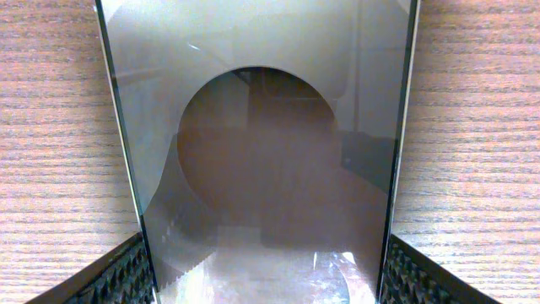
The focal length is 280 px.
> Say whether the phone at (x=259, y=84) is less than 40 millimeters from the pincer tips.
no
